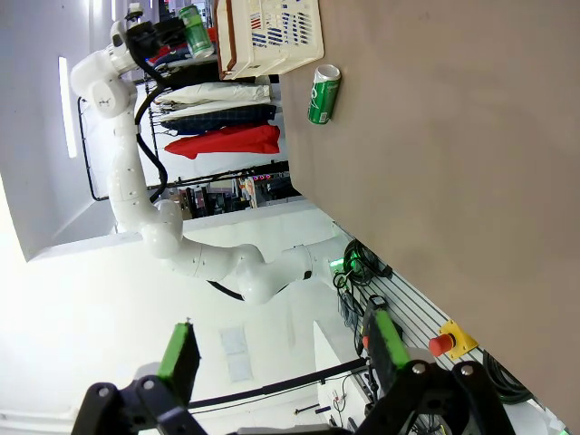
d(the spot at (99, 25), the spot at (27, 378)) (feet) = 14.9
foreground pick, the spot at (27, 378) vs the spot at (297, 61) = spot at (297, 61)
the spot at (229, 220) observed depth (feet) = 7.2
